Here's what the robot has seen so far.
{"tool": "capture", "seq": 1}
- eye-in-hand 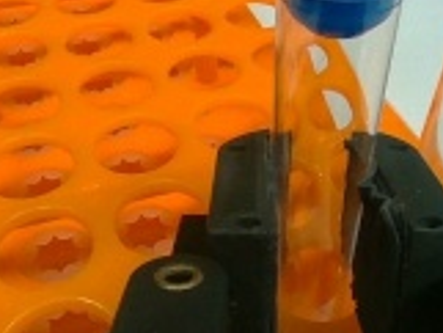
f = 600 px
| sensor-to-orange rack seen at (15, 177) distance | 5 inches. |
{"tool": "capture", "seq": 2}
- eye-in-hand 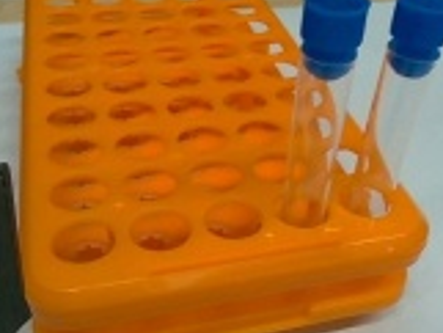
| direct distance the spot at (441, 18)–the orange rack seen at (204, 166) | 4 inches. |
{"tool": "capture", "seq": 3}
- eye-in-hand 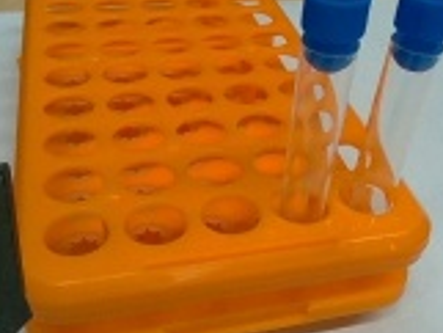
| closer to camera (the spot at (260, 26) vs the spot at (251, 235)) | The spot at (251, 235). |
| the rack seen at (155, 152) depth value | 8 inches. |
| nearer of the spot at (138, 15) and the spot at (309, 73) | The spot at (309, 73). |
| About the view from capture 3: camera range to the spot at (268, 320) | 7 inches. |
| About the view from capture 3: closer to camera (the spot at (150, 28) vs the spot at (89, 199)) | The spot at (89, 199). |
